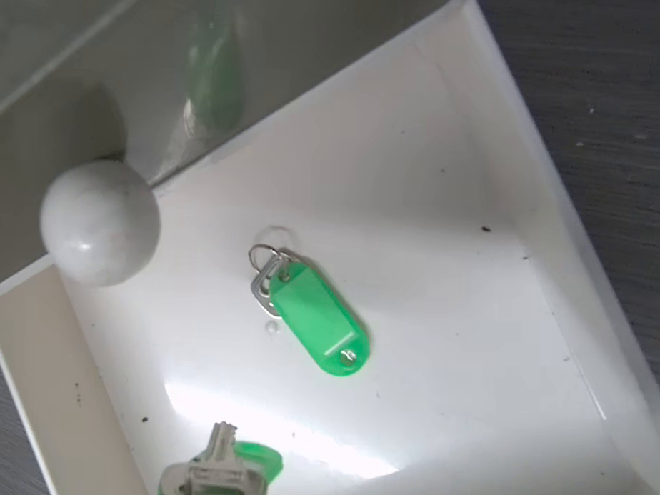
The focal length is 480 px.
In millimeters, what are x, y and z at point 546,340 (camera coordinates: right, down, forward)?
(72, 31, 196)

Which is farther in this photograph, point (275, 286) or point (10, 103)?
point (275, 286)

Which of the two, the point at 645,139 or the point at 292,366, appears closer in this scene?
the point at 292,366

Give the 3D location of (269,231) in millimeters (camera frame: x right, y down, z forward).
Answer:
(-27, -6, 201)

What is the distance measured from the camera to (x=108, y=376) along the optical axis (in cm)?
21.2

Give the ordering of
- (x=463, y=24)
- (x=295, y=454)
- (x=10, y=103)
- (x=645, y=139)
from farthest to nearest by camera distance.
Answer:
1. (x=645, y=139)
2. (x=295, y=454)
3. (x=463, y=24)
4. (x=10, y=103)

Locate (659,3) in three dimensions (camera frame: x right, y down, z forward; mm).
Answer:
(135, -97, 260)

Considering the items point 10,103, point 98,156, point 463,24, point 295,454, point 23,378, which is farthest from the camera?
point 295,454

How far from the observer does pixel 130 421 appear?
0.212 m

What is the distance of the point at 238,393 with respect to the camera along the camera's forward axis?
0.207 metres

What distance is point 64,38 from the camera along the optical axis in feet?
0.210

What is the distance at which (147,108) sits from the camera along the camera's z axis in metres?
0.090

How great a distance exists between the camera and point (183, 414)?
0.210 meters

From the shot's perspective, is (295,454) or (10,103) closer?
(10,103)

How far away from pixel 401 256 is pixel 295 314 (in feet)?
0.149

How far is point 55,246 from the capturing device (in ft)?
0.315

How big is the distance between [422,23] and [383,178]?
0.072 meters

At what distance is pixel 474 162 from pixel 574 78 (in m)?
0.101

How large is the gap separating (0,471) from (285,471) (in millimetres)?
268

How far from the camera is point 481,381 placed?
7.83 inches

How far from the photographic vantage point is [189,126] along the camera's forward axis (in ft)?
0.360

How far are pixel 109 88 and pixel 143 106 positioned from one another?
0.044 ft

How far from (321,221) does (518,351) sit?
8.3cm
